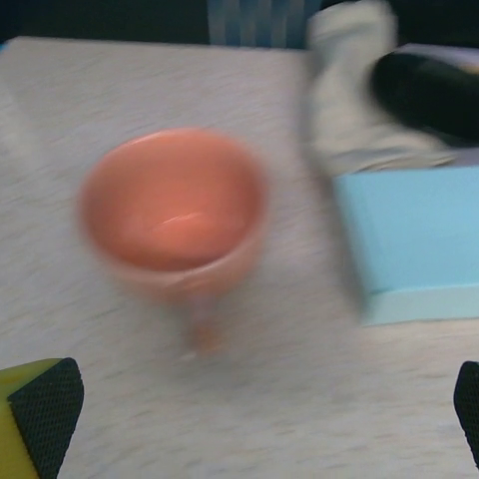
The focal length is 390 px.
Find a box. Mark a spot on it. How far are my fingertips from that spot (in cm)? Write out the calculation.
Where the fingertips would meet: pixel (268, 381), depth: about 9.3 cm
Box: pixel (468, 241), depth: about 25.6 cm
Forward = object depth - fingertip depth = 25.6 - 9.3 = 16.3 cm
Right of the fingertips: about 13.5 cm
Down from the fingertips: about -3.2 cm
Distance = sqrt(forward^2 + right^2 + down^2) = sqrt(16.3^2 + 13.5^2 + (-3.2)^2) = 21.4 cm
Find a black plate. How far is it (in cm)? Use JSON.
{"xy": [435, 97], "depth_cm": 38.7}
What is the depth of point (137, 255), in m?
0.27
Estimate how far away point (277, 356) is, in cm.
25.2
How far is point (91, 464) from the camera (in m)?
0.21
